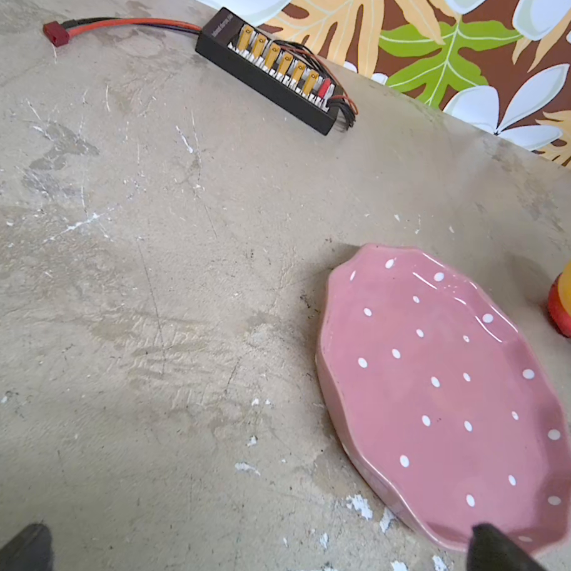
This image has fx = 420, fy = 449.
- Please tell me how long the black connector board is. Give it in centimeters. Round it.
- 14 centimetres
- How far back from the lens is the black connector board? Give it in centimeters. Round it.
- 39 centimetres
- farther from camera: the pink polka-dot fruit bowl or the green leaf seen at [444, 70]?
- the green leaf
